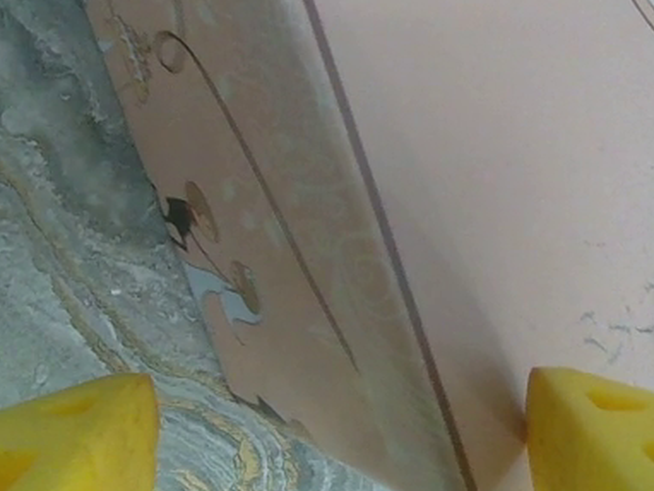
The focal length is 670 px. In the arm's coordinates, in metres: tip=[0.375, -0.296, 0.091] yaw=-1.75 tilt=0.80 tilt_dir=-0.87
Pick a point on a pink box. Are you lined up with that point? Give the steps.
Pink box: at (487, 67)
Spot straight below the gripper: (163, 345)
Error right in the image: about 0.017 m
Error up in the image: about 0.048 m
Image right, in the arm's axes = (cos(yaw), sin(yaw)) = (cos(-1.75), sin(-1.75)) = (-0.178, -0.984)
Image up, in the arm's axes = (-sin(yaw), cos(yaw)) = (0.984, -0.178)
Move = error right * image right + error up * image up = 0.017 * (-0.178, -0.984) + 0.048 * (0.984, -0.178) = (0.044, -0.025) m
New position = tip + move = (0.375, -0.296) + (0.044, -0.025) = (0.419, -0.321) m
Length of the move = sqrt(0.044^2 + (-0.025)^2) = 0.051 m
Lined up (within 0.02 m)? 0.051 >= 0.02, so no
